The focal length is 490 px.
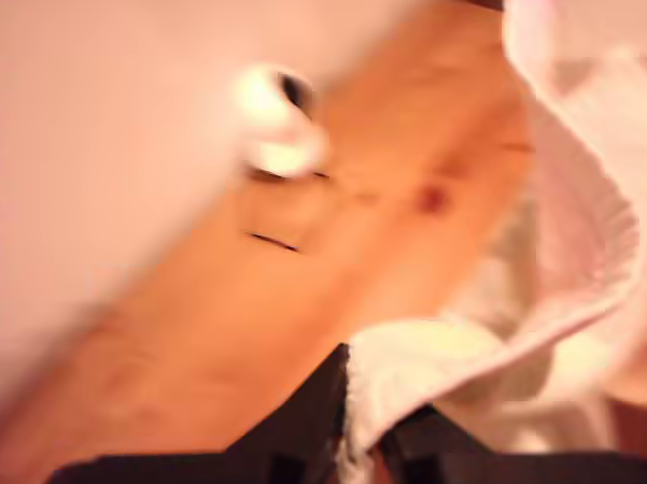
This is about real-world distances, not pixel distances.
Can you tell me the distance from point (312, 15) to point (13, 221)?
1.295ft

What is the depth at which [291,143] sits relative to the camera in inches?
21.97

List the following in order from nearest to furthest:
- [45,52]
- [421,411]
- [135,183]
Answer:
[421,411] → [45,52] → [135,183]

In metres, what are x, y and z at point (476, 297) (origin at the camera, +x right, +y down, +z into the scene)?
(0.139, 0.050, 0.436)

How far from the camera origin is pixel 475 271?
1.495ft

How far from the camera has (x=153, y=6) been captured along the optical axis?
450mm

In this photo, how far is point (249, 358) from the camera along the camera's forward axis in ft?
1.515

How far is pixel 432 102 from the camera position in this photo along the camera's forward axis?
59.1cm

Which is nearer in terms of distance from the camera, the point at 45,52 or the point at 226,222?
the point at 45,52

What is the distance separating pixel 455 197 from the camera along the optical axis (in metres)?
0.508

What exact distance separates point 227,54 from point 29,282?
0.305 metres

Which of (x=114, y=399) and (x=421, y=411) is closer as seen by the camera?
(x=421, y=411)

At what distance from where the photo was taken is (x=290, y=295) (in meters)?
0.490

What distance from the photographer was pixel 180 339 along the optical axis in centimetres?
49.2

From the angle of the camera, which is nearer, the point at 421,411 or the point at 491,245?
the point at 421,411

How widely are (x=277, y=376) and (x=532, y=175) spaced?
328mm

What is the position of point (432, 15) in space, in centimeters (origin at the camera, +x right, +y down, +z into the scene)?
(15.1, -31.4, 68.2)

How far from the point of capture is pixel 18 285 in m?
0.479

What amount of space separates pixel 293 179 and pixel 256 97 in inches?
4.25

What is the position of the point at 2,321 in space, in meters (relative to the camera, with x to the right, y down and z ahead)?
(-0.311, 0.077, 0.484)

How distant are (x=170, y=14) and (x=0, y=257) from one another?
0.891ft

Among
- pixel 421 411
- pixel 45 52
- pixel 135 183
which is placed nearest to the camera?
pixel 421 411

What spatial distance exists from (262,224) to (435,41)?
34.4cm
